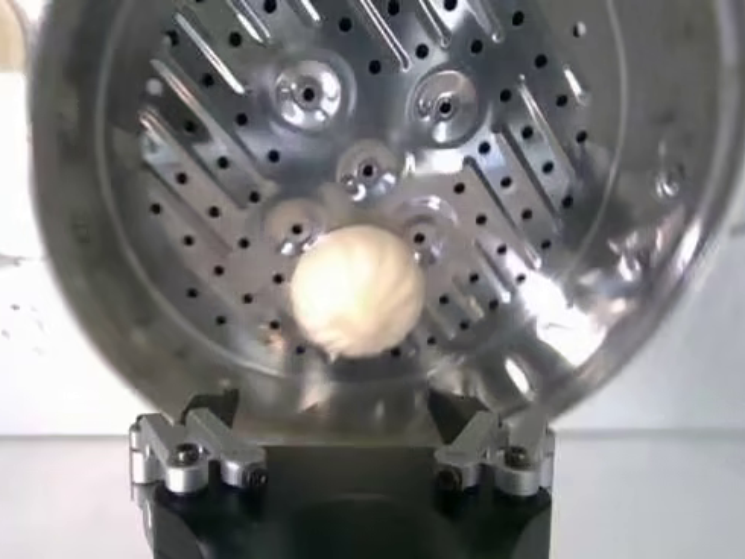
How much jaw opening does the bun require?
The width across the bun works out to 7.6 centimeters.
If I drew a straight line from the steamer at [610, 290] to the bun at [355, 292], how long would it be?
The segment joining the steamer and the bun has a length of 13.6 centimeters.
Compute the depth of the bun in camera coordinates.
From where the picture was taken, the bun is about 26.1 centimeters away.
